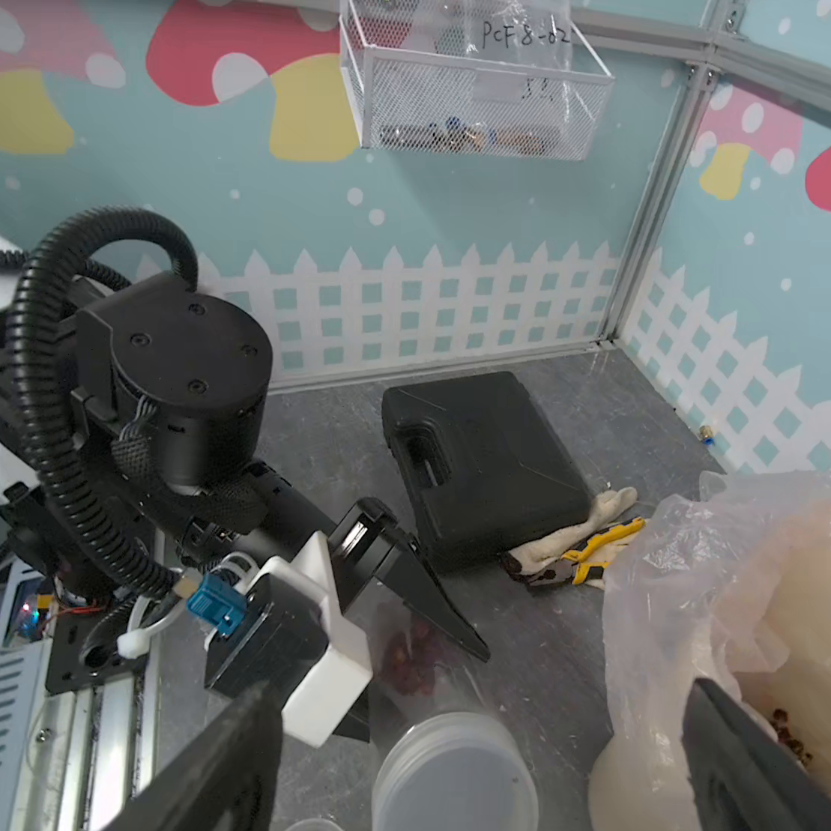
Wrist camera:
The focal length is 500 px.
Width-wise, the black case at x=489, y=473 comes in at 19.2 cm.
Looking at the black case at x=489, y=473 and the lid at x=454, y=794, the camera sits closer to the lid.
